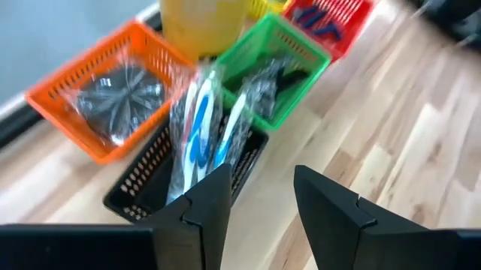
Need the vertical delta between the gripper's pointing axis and the black basket at pixel (x=139, y=190) in end-effector coordinates. -> Offset is 3.9 in down.
Which way must you shift to be aligned with the black basket at pixel (x=139, y=190): left or right? -> Left, no doubt.
how far left right up down to get on the green basket at pixel (x=297, y=60) -> 2.9 in to the right and 1.5 in up, roughly.
How far in front of the end effector tip, along its axis, is the orange basket at pixel (x=56, y=101)? -> About 6.6 in.
